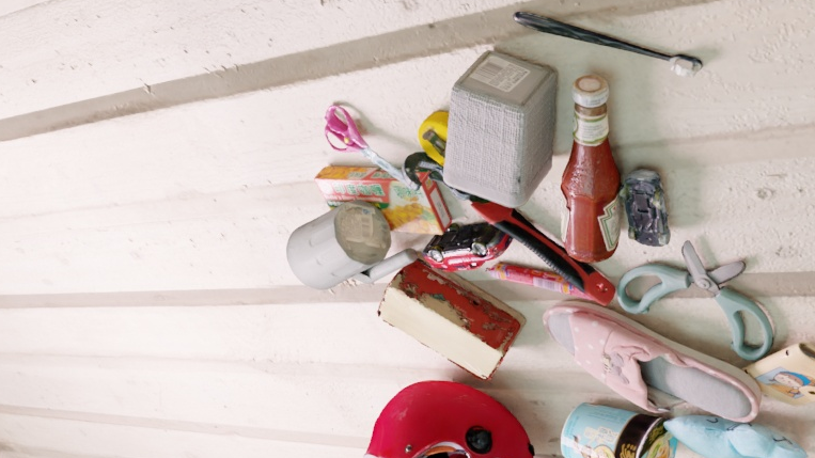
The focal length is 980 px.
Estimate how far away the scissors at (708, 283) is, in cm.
105.6
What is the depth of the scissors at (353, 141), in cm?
109.3
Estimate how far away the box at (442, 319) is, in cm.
121.3
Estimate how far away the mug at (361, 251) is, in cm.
115.7
